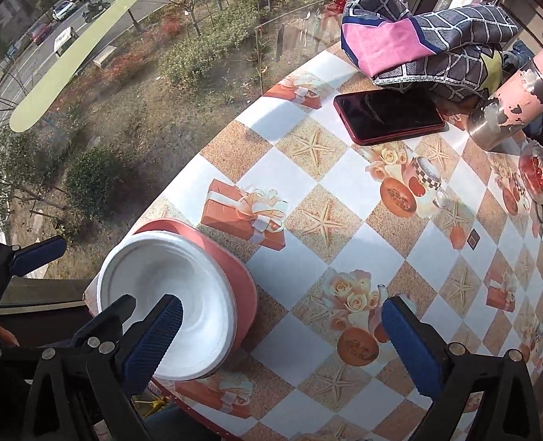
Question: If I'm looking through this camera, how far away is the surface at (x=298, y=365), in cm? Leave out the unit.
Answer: 21

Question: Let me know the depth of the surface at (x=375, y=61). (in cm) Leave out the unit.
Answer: 20

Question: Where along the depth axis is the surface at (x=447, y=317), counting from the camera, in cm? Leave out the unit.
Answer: 21

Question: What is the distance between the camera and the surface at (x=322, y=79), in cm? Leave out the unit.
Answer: 27

